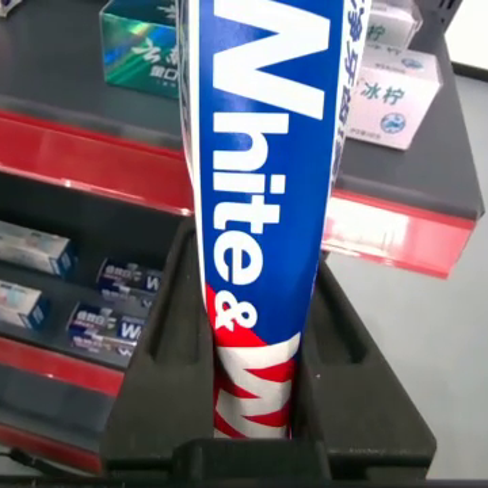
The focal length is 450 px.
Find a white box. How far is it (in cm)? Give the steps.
Pixel: (397, 86)
Endpoints: (383, 144), (405, 50)
Size in pixels = sqrt((405 - 383)^2 + (144 - 50)^2) = 97 px
Actual size ≈ 6.1 cm
Depth = focal length * actual size / size in pixels = 450 * 6.1 / 97 = 28.3 cm
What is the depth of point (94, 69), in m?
0.324
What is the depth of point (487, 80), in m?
2.253
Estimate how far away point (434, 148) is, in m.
0.312
